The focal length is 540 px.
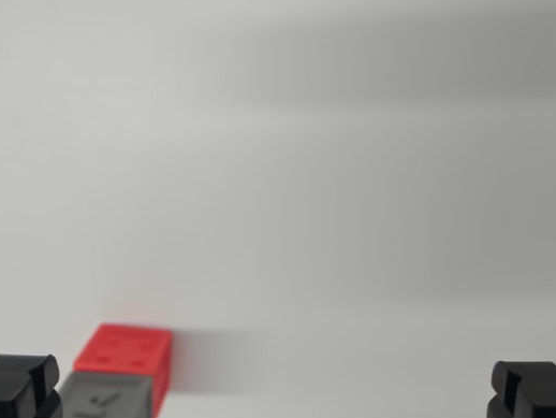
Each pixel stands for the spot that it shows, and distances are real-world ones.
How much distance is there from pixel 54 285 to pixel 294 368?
191 millimetres

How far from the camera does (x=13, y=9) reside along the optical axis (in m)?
0.352

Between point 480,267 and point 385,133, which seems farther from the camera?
point 480,267

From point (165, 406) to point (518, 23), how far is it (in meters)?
0.374

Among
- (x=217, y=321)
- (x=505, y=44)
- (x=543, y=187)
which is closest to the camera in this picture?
(x=505, y=44)

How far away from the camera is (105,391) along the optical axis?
1.141ft

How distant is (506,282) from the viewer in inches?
15.41

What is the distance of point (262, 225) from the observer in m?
0.386

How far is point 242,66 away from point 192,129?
0.053 m

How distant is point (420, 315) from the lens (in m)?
0.401

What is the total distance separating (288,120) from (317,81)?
3.2 cm

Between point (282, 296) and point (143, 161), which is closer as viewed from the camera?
point (143, 161)

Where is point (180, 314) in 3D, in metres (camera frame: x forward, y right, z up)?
(0.408, -0.073, -0.079)

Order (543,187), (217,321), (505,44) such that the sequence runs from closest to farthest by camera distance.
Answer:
(505,44), (543,187), (217,321)

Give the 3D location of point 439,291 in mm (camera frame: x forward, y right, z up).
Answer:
(395, 118, -61)

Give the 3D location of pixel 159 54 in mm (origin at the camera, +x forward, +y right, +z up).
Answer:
(356, -76, 99)

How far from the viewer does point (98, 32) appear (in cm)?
35.4

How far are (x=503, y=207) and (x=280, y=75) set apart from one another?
7.01 inches

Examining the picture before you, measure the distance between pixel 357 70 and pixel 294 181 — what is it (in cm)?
8.3

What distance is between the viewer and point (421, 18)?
34.5cm

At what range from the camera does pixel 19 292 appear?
16.04 inches

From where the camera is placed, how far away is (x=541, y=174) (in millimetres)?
369

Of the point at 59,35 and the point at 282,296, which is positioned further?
the point at 282,296
